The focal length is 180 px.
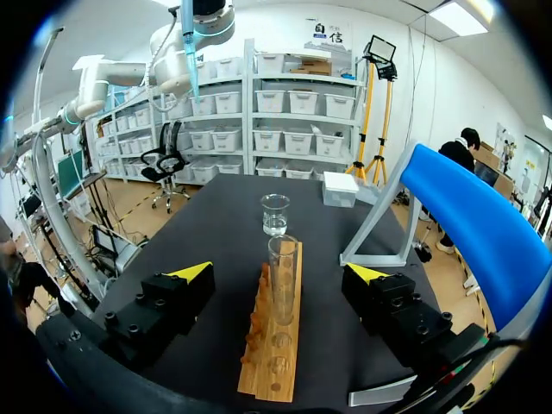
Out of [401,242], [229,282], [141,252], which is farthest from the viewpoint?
[401,242]

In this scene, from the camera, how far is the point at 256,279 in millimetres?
321

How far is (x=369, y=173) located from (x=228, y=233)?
222.4 centimetres

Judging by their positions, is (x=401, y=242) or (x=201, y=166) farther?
(x=201, y=166)

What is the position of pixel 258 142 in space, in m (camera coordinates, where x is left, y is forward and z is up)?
(0.224, 1.834, 0.616)

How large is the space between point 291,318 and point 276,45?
254.5cm

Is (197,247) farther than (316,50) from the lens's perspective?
No

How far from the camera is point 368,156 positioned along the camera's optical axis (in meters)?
2.13

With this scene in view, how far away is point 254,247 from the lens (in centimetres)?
39.8

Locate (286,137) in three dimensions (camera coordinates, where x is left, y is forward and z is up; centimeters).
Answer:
(-6.9, 171.5, 62.9)

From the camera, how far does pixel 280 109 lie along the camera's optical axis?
1.64m

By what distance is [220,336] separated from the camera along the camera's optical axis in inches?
8.42

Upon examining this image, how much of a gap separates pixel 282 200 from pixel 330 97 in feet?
4.98

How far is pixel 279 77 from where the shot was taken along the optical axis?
1453 millimetres

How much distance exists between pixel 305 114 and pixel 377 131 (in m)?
1.03

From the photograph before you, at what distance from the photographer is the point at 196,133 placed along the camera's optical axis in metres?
1.84

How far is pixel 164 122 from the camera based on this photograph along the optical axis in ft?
6.07

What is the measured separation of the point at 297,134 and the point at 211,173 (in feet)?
3.61

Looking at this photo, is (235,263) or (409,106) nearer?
(235,263)

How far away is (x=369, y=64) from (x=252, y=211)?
1.71m

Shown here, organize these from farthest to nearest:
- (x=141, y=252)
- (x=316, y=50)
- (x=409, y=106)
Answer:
(x=409, y=106)
(x=316, y=50)
(x=141, y=252)

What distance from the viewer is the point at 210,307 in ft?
0.85

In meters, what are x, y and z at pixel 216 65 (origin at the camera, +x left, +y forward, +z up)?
(0.695, 1.486, 1.490)
